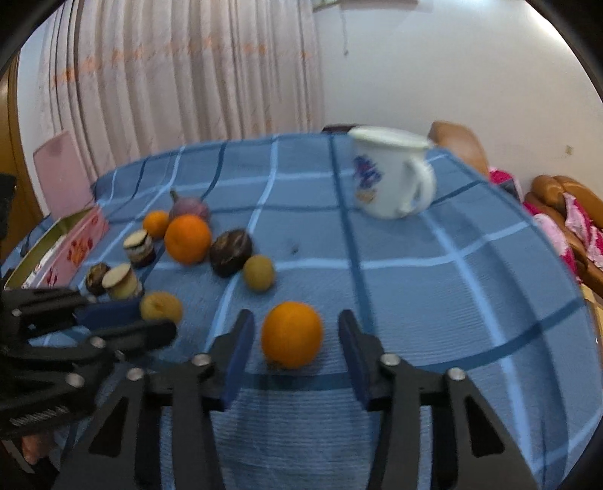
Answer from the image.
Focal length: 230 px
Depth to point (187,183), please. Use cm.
It's about 38.2 centimeters away.

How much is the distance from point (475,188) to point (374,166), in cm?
Just about 14.7 centimeters.

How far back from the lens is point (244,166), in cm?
38.7 centimeters from the camera.

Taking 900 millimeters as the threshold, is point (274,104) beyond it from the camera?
Yep

